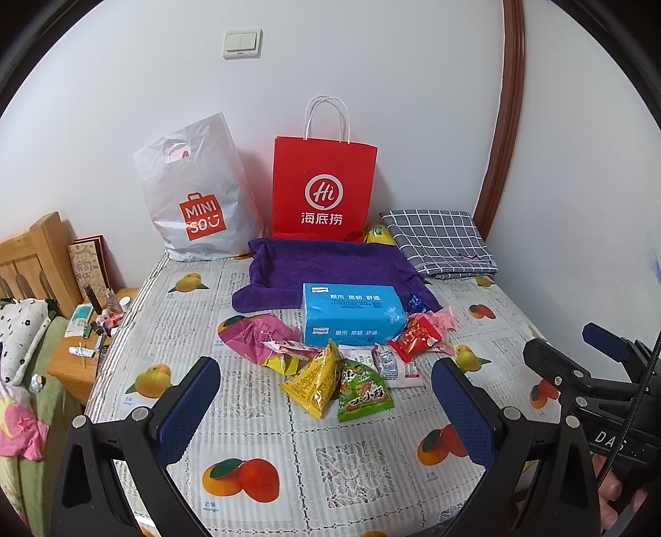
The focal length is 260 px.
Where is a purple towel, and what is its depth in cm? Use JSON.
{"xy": [283, 263], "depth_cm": 56.2}
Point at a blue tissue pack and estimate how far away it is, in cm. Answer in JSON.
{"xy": [343, 314], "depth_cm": 36.1}
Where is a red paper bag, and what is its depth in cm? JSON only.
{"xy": [322, 179], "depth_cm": 52.2}
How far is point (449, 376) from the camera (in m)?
0.092
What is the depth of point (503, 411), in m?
0.063
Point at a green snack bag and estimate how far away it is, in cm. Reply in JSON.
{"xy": [363, 392], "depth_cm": 27.8}
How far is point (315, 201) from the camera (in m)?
0.551
